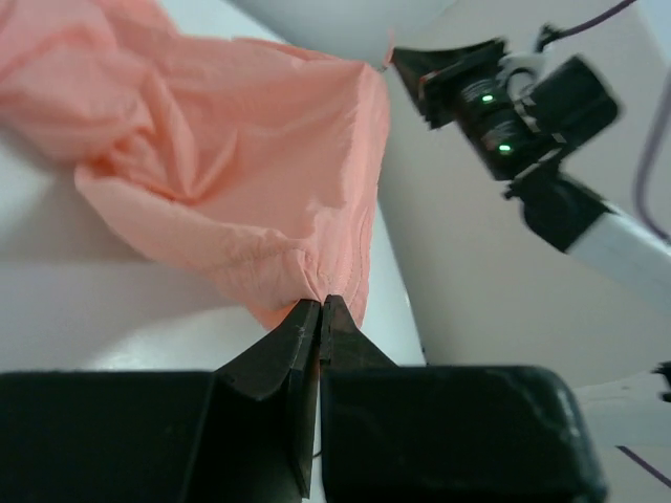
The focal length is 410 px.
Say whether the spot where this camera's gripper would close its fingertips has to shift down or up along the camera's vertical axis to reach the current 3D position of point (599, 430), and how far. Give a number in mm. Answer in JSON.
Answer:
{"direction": "down", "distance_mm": 163}

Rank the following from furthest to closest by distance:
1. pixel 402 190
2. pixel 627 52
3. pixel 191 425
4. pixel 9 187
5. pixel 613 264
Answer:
pixel 402 190 > pixel 627 52 > pixel 613 264 > pixel 9 187 > pixel 191 425

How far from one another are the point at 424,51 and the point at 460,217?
0.465m

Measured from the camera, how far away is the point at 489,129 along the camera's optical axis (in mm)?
399

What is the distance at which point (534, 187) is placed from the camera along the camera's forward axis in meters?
0.379

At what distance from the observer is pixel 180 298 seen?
393 millimetres

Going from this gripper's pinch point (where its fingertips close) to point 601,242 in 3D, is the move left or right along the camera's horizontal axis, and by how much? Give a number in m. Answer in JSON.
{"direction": "right", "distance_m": 0.244}

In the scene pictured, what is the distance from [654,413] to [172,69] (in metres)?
0.576

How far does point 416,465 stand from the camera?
0.096ft

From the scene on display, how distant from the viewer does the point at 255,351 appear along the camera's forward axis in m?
0.092

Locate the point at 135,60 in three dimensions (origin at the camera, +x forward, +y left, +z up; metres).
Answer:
(0.377, 0.188, 0.183)

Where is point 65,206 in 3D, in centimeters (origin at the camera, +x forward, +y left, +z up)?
(33.5, 22.6, 4.1)

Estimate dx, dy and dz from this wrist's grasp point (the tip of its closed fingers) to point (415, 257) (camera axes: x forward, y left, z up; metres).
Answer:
(0.783, -0.181, 0.016)

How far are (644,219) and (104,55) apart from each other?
80.7cm

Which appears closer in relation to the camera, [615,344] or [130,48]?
[130,48]

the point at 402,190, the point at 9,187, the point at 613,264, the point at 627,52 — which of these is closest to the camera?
the point at 9,187

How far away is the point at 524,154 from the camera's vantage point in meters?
0.379

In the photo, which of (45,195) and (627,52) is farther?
(627,52)

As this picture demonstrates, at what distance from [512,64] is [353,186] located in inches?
11.37

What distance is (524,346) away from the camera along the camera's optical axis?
793mm

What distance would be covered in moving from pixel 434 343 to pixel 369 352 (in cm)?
85.7

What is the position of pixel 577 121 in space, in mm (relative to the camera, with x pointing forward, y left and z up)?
(358, -211, 120)

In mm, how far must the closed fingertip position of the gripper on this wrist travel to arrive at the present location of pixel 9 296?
263

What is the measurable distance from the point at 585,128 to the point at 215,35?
1.672 feet

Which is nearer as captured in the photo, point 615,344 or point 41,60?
point 41,60

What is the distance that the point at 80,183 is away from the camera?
1.032ft

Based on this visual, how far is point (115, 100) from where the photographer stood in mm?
342
